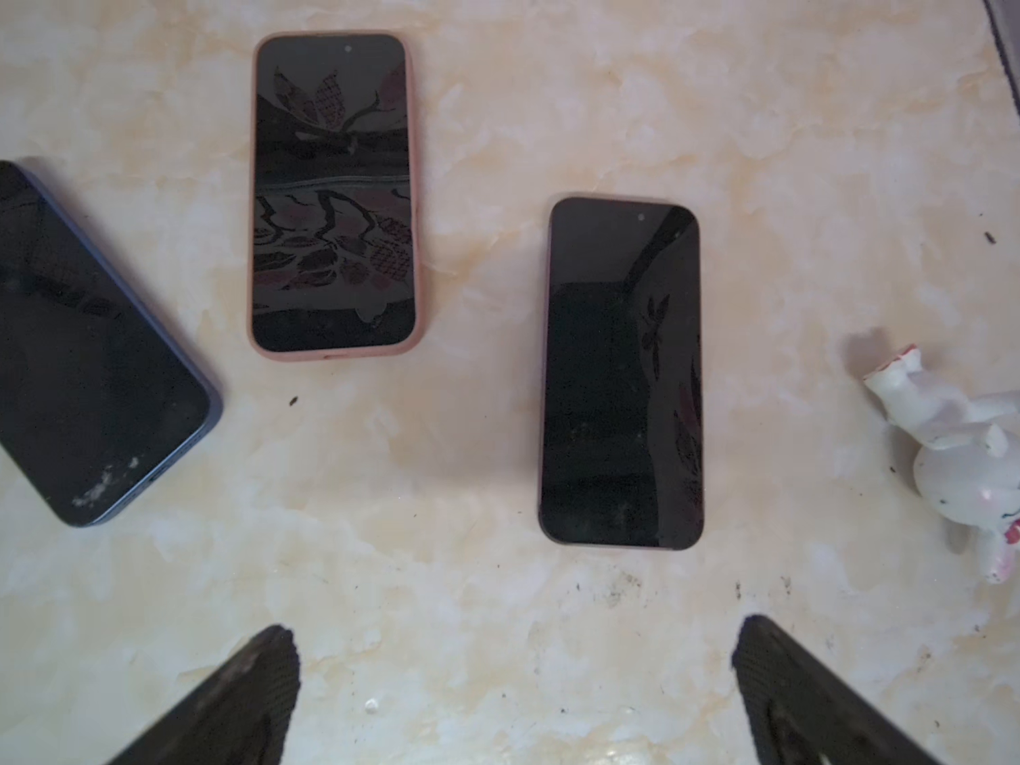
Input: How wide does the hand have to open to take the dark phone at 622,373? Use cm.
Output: 7.0 centimeters
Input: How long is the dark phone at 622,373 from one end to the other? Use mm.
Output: 146 millimeters
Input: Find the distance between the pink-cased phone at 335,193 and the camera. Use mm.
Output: 207 millimeters
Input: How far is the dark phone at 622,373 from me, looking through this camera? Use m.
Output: 0.200 meters
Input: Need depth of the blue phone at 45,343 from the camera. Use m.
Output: 0.186 meters
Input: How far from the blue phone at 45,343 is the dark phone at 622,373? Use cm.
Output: 24.0 centimeters
